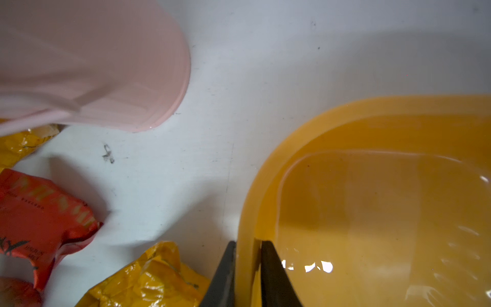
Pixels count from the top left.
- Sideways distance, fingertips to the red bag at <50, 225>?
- Probably 13.5 centimeters to the left.
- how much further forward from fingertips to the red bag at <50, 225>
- Looks like 2.1 centimeters.
